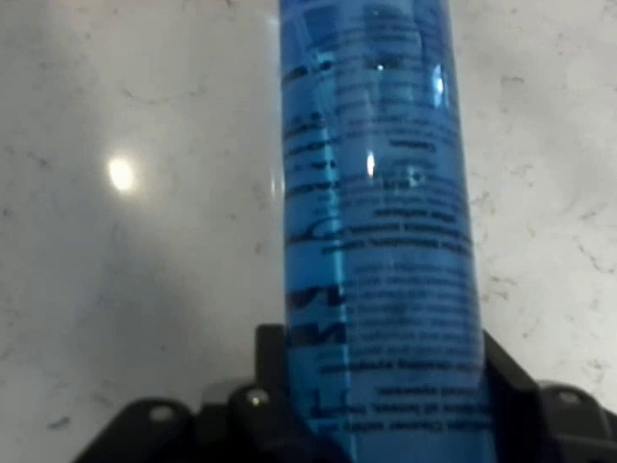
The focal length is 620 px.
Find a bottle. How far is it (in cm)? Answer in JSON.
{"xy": [380, 282], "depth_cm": 13.3}
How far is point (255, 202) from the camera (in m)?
0.18
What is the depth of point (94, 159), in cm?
18.6
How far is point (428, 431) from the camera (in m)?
0.13
